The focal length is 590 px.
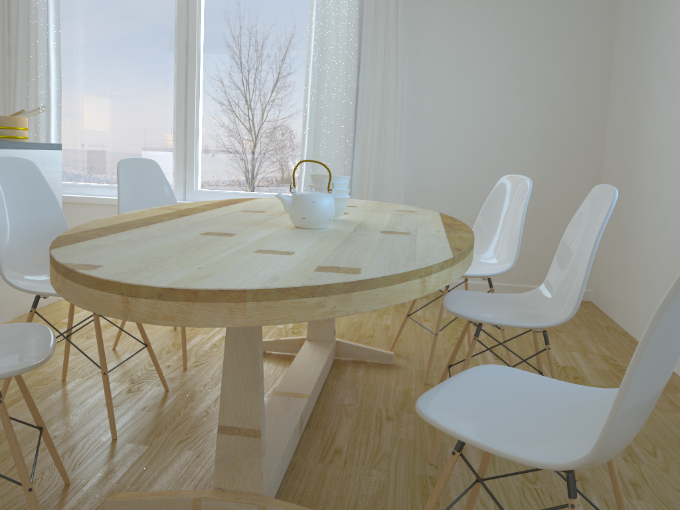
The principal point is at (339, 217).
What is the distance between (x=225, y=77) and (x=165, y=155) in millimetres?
775

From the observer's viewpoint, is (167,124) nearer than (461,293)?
No

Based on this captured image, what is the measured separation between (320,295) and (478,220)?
201 cm

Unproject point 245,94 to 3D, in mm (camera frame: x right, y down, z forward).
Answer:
(-721, -939, 4475)

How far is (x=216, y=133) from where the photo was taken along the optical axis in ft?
14.9

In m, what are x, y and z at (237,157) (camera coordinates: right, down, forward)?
(-0.79, -0.46, 4.53)

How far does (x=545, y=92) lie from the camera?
4088 mm

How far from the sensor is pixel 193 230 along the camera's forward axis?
166 centimetres

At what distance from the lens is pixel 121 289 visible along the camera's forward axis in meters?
1.00

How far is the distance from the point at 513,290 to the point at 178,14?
10.6 feet

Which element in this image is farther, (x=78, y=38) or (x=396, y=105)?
(x=78, y=38)

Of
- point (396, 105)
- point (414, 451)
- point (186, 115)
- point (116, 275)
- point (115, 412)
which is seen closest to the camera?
point (116, 275)

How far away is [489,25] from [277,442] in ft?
10.9

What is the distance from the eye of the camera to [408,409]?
2252mm

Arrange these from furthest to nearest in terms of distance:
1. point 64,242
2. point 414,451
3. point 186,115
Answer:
point 186,115 > point 414,451 > point 64,242

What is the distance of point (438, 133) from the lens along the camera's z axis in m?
4.22

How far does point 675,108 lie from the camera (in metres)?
2.96

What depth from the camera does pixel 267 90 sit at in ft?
14.6

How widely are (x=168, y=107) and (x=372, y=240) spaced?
341cm

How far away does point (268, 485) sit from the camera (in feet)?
5.03

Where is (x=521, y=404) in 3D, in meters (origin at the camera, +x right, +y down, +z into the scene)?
(0.38, 0.39, 1.24)

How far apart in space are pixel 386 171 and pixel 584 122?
141 cm

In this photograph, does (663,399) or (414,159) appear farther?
(414,159)
